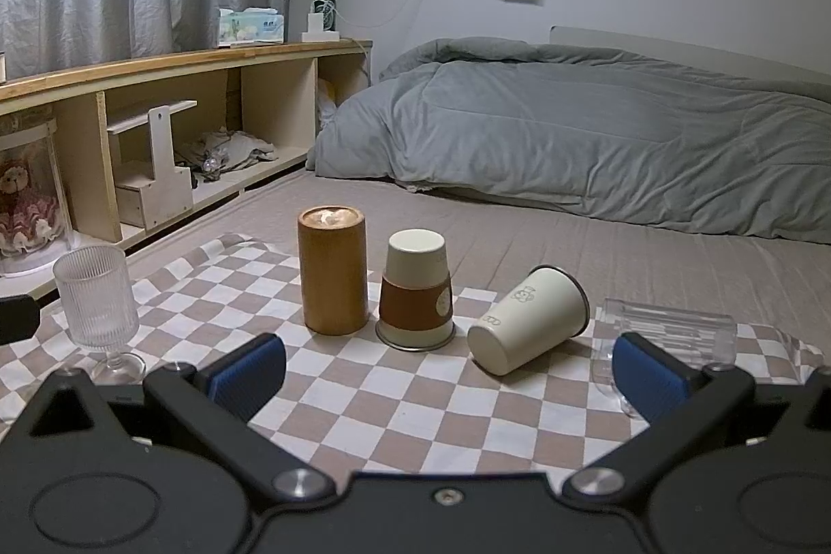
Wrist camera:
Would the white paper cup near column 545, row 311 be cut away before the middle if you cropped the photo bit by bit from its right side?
yes
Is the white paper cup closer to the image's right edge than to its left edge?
yes
